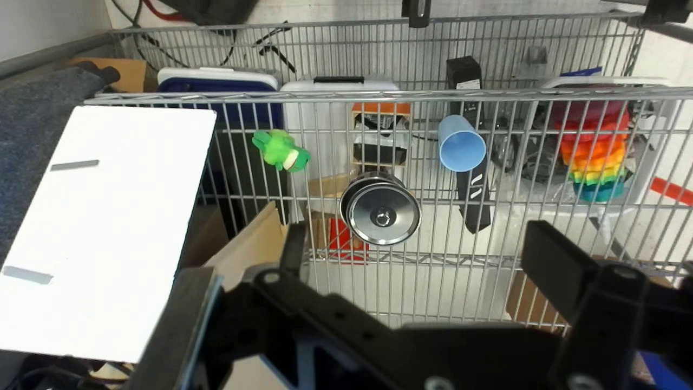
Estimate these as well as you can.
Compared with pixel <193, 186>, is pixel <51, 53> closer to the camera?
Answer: No.
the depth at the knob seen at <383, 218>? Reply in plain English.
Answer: The knob seen at <383, 218> is at a depth of 53.5 centimetres.
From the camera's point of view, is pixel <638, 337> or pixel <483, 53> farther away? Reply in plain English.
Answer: As for pixel <483, 53> and pixel <638, 337>, the farther away is pixel <483, 53>.
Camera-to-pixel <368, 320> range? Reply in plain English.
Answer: The scene depth at pixel <368, 320> is 9.0 centimetres.
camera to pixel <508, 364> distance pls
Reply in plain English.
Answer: The range from the camera to pixel <508, 364> is 8.6 centimetres.
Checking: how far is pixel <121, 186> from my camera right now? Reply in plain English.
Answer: Pixel <121, 186> lies at roughly 48.6 centimetres from the camera.
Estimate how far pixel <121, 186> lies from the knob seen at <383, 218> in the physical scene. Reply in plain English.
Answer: A straight line from the knob seen at <383, 218> to pixel <121, 186> would be 33.2 centimetres long.
